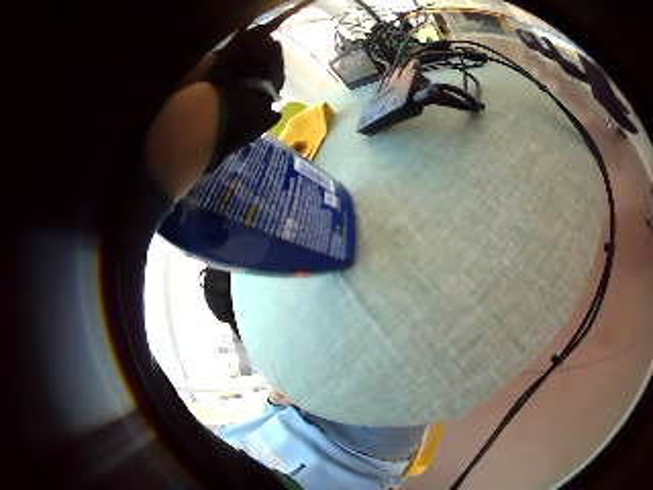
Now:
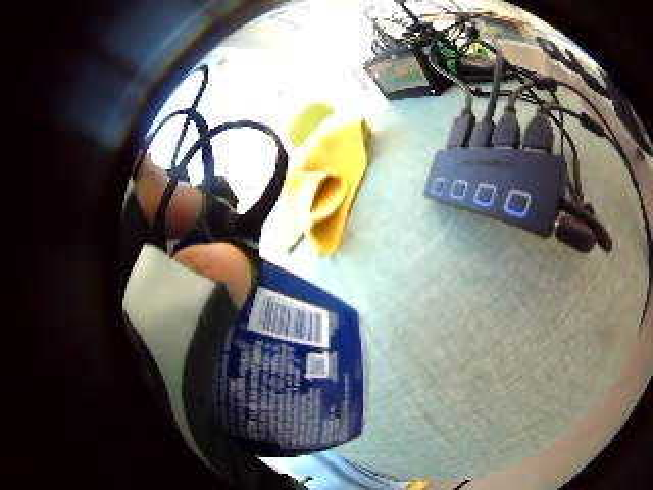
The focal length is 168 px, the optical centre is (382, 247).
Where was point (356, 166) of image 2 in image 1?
[318, 132]
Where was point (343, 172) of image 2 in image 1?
[309, 138]
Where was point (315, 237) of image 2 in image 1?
hidden
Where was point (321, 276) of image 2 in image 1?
hidden
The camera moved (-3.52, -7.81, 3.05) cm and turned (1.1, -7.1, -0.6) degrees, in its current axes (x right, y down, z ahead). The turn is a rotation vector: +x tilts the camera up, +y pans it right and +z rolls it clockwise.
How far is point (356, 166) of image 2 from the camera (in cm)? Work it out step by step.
In image 1: (318, 132)
Lens distortion: too large to triangulate
Depth ≈ 21.6 cm
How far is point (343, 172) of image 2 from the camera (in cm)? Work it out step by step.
In image 1: (309, 138)
Lens distortion: too large to triangulate
Depth ≈ 23.0 cm
